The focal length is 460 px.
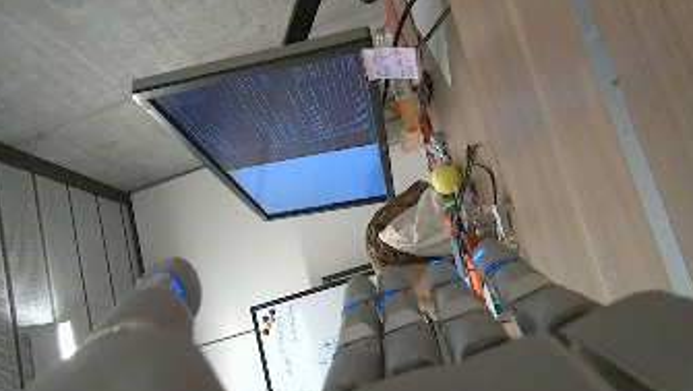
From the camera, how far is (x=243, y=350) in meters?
2.299

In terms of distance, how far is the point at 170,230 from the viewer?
2.523m

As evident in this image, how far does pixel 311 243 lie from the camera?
8.008 ft

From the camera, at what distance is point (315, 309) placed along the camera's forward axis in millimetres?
2073

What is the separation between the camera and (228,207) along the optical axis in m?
2.524
